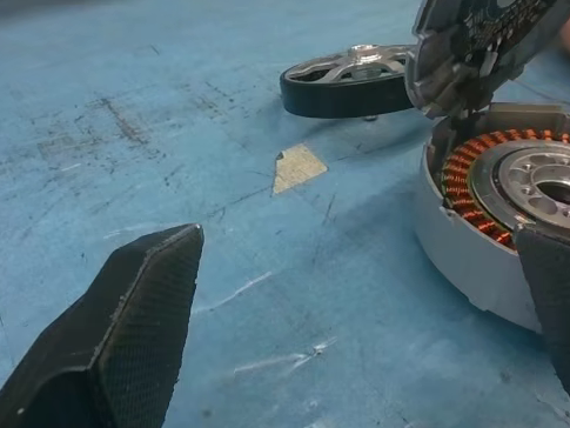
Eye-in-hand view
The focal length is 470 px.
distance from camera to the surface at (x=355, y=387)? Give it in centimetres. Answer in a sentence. The distance from the camera to the surface at (x=355, y=387) is 12.7 centimetres.
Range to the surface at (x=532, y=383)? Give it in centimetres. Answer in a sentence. The distance between the lens and the surface at (x=532, y=383) is 12.5 centimetres.
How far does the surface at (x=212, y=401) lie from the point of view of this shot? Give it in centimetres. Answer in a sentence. Looking through the camera, the surface at (x=212, y=401) is about 12.6 centimetres away.
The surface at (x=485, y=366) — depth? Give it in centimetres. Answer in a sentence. Along the camera's viewing axis, the surface at (x=485, y=366) is 13.0 centimetres out.
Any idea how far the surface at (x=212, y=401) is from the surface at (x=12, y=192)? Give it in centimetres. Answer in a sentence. The real-world distance between the surface at (x=212, y=401) and the surface at (x=12, y=192) is approximately 13.6 centimetres.
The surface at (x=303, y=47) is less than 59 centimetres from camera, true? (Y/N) Y
